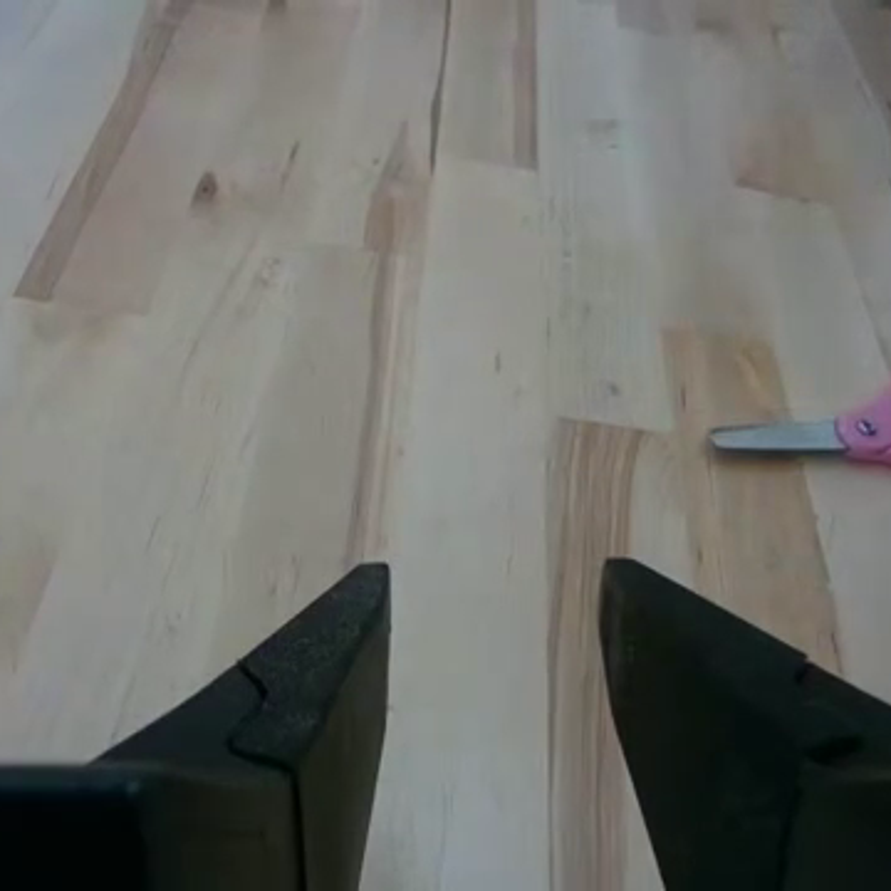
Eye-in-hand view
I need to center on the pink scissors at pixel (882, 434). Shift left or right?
right

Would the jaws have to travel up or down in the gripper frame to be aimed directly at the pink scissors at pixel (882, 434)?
down

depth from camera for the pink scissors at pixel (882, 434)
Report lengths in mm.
263

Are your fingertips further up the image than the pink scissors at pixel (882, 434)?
no

